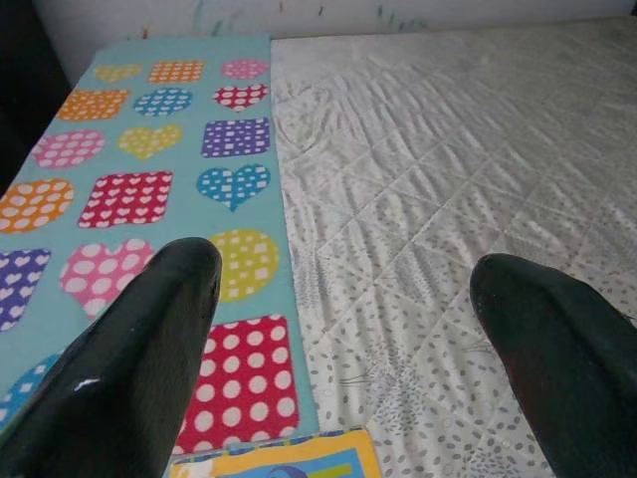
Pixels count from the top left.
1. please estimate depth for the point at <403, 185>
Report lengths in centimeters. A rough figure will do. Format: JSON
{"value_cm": 69}
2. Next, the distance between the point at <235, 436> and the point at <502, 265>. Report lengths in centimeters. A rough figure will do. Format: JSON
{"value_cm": 39}
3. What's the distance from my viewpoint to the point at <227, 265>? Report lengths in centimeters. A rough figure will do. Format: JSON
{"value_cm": 57}
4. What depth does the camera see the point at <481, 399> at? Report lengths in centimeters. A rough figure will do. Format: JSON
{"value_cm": 43}
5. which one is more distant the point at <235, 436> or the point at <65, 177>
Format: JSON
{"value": "point at <65, 177>"}
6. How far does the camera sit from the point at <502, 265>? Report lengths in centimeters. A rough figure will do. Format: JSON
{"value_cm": 9}
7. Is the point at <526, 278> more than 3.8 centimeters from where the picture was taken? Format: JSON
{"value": true}
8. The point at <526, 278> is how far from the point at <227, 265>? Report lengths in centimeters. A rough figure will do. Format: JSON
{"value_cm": 52}
